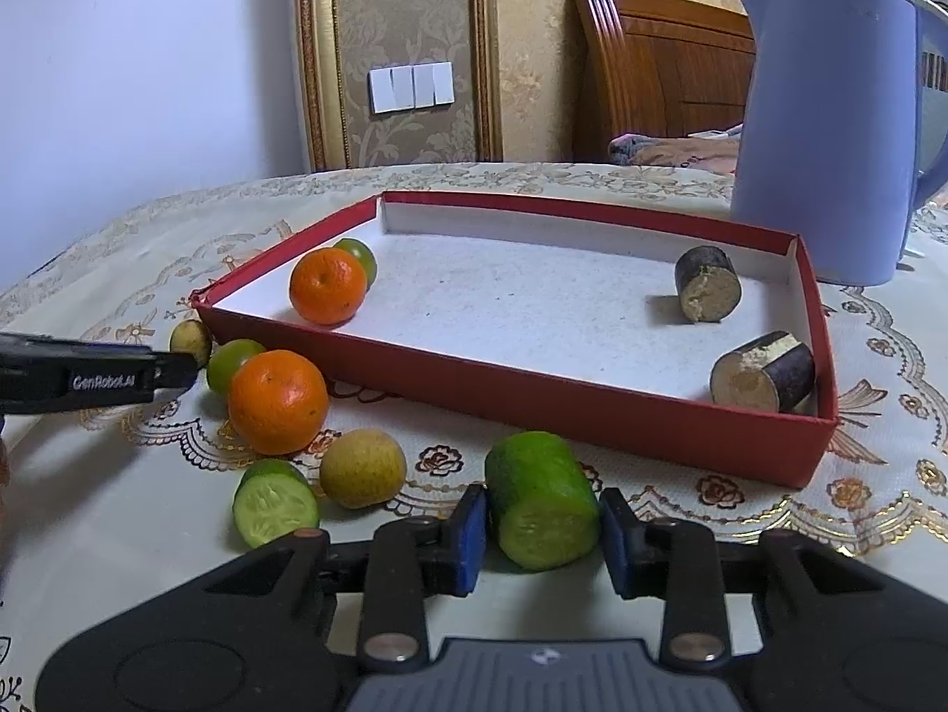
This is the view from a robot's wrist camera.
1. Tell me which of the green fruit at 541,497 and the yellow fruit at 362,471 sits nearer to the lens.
the green fruit
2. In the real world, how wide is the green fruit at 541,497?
1.1 in
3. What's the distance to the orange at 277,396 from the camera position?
7.2 in
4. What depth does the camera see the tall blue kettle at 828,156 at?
11.7 in
